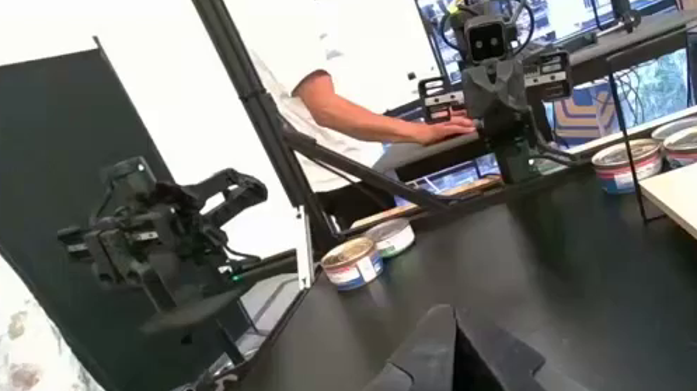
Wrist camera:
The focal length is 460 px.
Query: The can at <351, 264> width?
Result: approximately 3.0 in
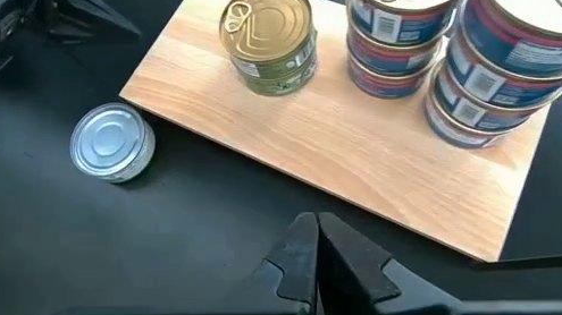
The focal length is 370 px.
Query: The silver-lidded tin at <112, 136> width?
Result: approximately 3.2 in
